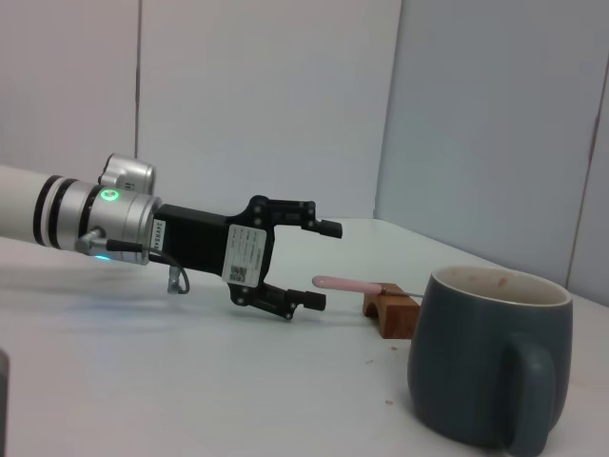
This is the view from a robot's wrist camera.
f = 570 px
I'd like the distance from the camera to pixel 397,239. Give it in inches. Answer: 34.1 inches
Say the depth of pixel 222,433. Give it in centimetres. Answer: 31.6 centimetres
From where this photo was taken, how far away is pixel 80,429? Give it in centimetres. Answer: 30.7 centimetres
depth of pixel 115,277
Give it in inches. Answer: 22.0 inches
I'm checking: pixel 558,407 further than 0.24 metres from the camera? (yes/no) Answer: Yes
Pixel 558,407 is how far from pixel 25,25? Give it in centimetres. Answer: 74.2 centimetres
